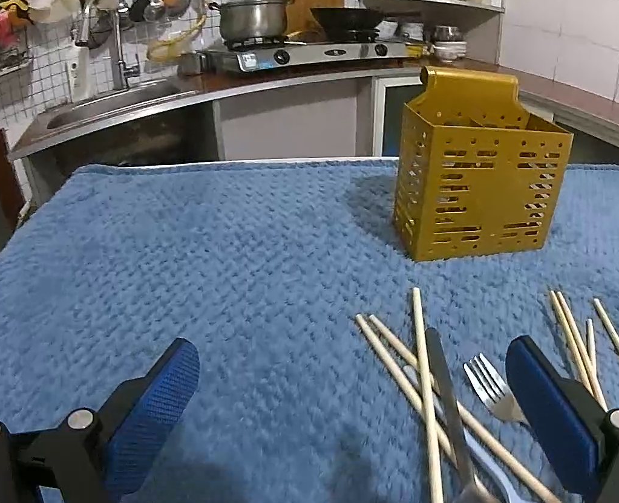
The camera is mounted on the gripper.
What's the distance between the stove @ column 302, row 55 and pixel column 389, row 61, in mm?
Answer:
Roughly 396 mm
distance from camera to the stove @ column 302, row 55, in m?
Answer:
Roughly 1.12 m
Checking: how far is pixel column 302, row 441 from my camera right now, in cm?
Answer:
Roughly 20 cm
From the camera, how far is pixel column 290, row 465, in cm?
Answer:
Roughly 19 cm
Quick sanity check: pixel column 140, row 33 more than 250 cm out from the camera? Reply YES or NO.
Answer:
NO
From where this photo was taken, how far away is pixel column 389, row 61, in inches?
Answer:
Roughly 51 in
